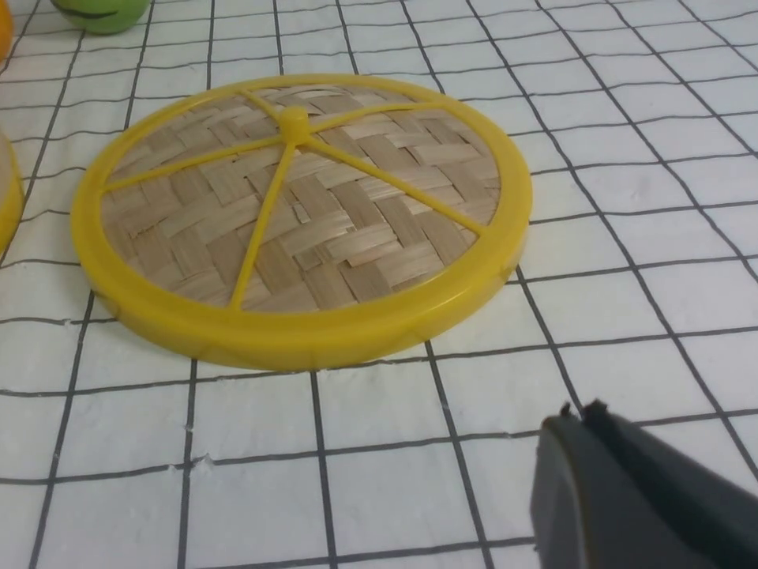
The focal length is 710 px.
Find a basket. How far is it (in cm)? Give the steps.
Pixel: (300, 214)
Opposite edges: (72, 222), (527, 222)
Apparent span = 527 - 72 = 455 px
True span ≈ 21.3 cm
Distance from the camera = focal length · true span / apparent span = 710 · 21.3 / 455 = 33.2 cm
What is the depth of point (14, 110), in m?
0.474
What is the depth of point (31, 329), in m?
0.323
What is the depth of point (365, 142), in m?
0.356
